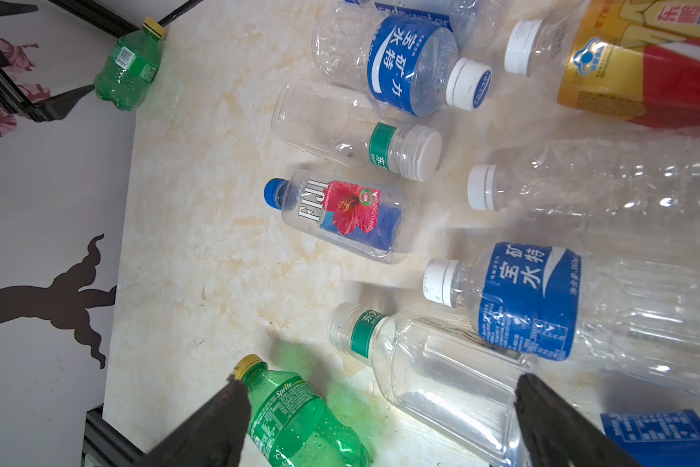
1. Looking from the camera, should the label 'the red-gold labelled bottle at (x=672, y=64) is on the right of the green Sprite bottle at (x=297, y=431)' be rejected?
no
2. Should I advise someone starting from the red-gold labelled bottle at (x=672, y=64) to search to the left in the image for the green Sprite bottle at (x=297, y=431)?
yes
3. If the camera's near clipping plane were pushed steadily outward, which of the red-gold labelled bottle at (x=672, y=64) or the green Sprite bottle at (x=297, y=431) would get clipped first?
the red-gold labelled bottle
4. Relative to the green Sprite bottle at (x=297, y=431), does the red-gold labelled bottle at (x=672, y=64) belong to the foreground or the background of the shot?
the foreground
